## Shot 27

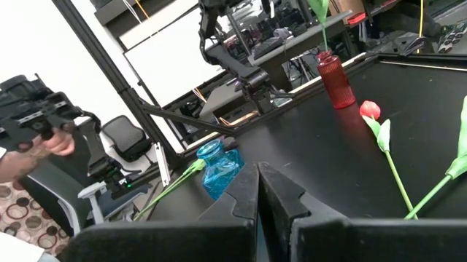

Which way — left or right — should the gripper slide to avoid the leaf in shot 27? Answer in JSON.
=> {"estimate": "left"}
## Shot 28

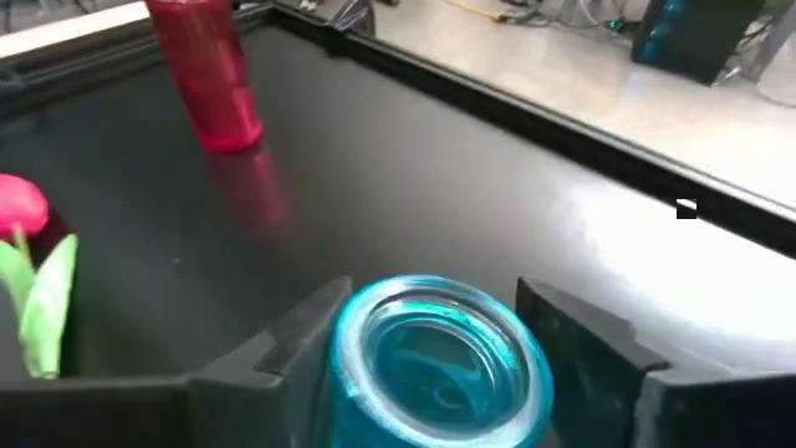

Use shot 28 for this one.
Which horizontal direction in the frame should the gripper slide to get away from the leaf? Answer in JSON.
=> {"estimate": "right"}
